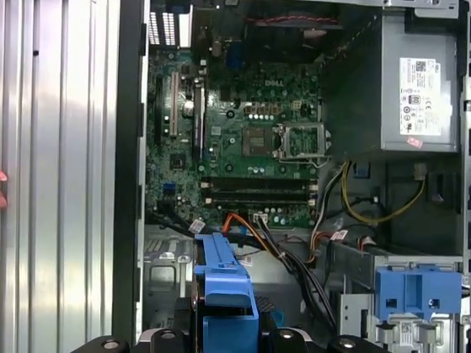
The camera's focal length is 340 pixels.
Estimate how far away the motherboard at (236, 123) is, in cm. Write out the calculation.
Real size ~ 20.3 cm
Endpoints: (233, 211), (238, 67)
Size in pixels = sqrt((238 - 233)**2 + (211 - 67)**2) = 144 px
Distance = focal length * real size / size in pixels = 340 * 20.3 / 144 = 47.9 cm
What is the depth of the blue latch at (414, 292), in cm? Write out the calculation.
Real size ~ 8.4 cm
Endpoints: (375, 293), (461, 292)
Size in pixels = sqrt((461 - 375)**2 + (293 - 292)**2) = 86 px
Distance = focal length * real size / size in pixels = 340 * 8.4 / 86 = 33.2 cm
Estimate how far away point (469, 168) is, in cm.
32.5
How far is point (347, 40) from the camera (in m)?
0.401
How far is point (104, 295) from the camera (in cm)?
47.4
